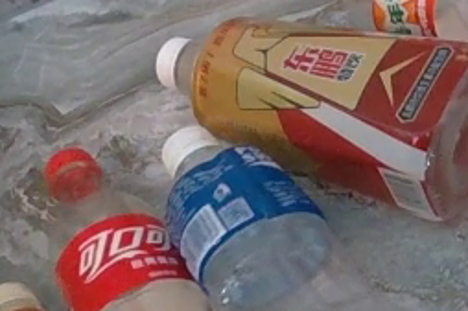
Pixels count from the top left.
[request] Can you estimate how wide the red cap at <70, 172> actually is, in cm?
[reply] 3
